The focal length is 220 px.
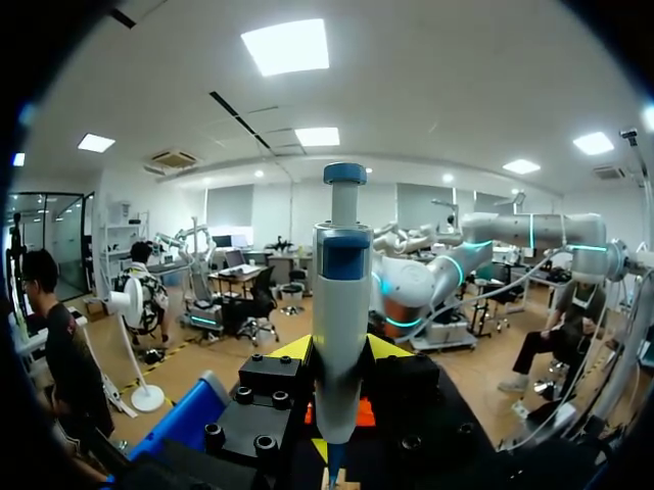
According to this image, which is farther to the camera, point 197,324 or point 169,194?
point 169,194

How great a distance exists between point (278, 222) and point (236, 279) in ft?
10.559

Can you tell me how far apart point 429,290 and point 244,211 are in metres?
5.595

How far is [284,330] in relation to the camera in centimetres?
256.1

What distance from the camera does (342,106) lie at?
6.509 ft

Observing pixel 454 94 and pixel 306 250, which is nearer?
pixel 454 94

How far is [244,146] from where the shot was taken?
2.938m

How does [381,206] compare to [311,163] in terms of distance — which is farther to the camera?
[381,206]

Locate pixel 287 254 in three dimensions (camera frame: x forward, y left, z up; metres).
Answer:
(4.238, 0.977, 0.016)

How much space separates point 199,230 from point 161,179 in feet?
8.871

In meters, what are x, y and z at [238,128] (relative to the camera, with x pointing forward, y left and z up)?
(2.292, 1.299, 1.688)

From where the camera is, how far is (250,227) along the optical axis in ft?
17.121

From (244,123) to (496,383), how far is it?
3881 millimetres

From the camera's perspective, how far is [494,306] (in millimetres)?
3029

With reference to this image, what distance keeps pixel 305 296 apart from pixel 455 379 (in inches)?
117.31

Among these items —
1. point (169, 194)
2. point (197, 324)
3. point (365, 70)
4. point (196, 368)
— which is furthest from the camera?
point (169, 194)

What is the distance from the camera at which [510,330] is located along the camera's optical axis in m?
2.162

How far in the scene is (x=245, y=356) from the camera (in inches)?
73.32

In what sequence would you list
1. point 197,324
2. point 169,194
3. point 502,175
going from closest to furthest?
point 197,324, point 502,175, point 169,194

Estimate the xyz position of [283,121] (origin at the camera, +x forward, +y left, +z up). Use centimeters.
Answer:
(228.8, 66.8, 167.6)

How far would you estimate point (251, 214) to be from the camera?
519.1cm

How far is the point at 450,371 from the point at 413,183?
4521 mm

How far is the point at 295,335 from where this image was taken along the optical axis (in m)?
2.457
